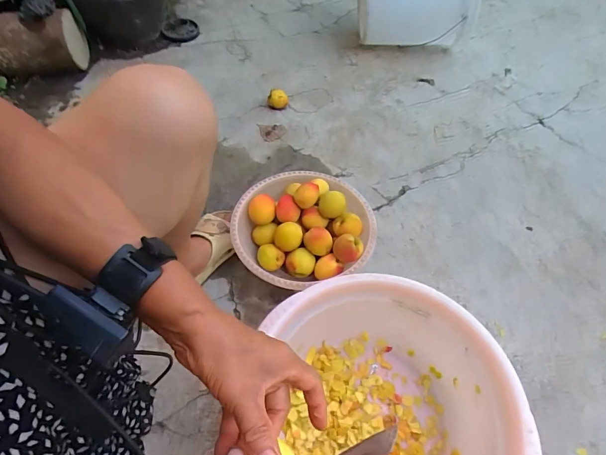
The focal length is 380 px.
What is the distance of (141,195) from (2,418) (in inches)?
8.43

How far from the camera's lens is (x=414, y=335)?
25.67 inches

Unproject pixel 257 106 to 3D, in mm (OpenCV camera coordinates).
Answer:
(-126, -333, 1058)

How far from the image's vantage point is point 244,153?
963 mm

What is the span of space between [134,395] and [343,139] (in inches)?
29.55

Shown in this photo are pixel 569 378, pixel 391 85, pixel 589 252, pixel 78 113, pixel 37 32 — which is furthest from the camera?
pixel 391 85

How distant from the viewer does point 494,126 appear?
105.7 centimetres

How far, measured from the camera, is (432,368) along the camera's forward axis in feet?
2.141

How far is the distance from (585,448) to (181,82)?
772 millimetres

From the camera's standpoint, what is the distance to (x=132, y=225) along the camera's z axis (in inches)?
12.21

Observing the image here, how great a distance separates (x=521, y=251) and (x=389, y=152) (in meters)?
0.382

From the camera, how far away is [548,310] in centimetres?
74.2

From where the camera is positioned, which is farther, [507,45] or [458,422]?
[507,45]

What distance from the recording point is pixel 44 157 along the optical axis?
29.2 cm

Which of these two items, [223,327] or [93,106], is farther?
[93,106]

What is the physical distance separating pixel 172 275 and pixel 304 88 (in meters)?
0.925

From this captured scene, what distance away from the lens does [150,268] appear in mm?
293

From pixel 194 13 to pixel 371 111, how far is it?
2.353 ft

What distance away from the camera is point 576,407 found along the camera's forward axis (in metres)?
0.637

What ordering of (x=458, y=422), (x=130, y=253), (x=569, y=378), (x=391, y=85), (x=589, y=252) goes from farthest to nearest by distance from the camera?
(x=391, y=85) → (x=589, y=252) → (x=569, y=378) → (x=458, y=422) → (x=130, y=253)

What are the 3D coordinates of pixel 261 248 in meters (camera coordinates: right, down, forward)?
(-0.081, 0.040, 0.746)

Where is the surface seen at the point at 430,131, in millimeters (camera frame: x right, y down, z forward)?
(346, -262, 1045)
